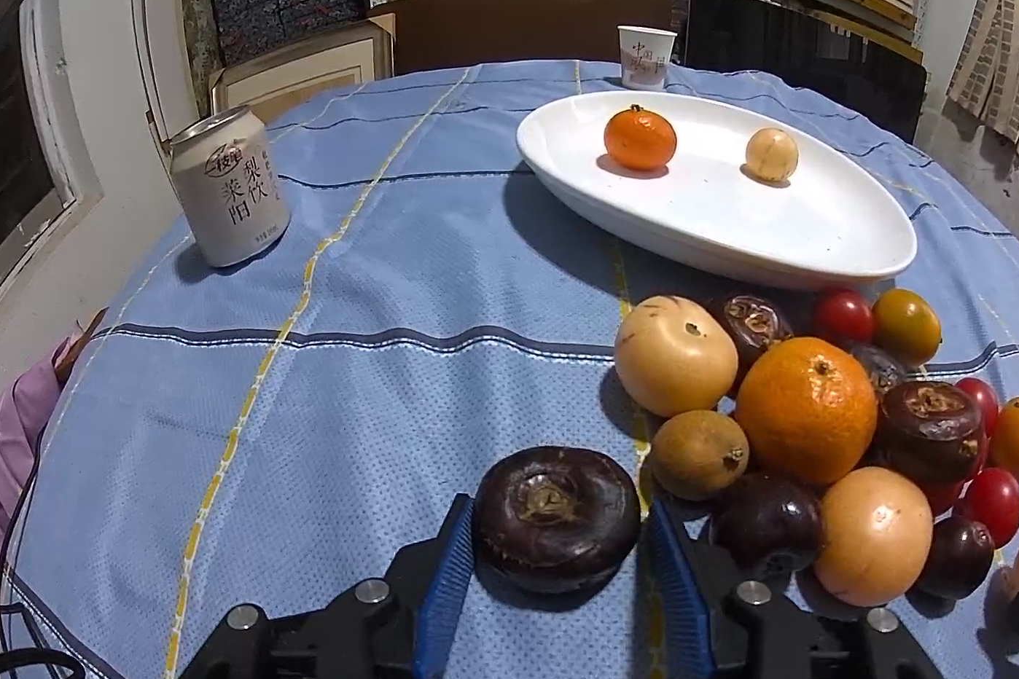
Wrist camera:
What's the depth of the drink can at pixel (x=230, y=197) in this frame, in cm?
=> It's roughly 17.9 cm from the lens.
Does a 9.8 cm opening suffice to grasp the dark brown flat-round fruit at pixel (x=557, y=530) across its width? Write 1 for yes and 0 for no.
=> 1
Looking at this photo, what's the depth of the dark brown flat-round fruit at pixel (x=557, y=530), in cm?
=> It's about 10.4 cm away.
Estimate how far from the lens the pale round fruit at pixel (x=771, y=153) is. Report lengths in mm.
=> Maybe 248 mm.
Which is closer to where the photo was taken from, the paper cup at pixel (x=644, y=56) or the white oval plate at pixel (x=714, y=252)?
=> Looks like the white oval plate.
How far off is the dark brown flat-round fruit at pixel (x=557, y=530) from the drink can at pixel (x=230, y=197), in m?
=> About 0.243 m, straight-line.
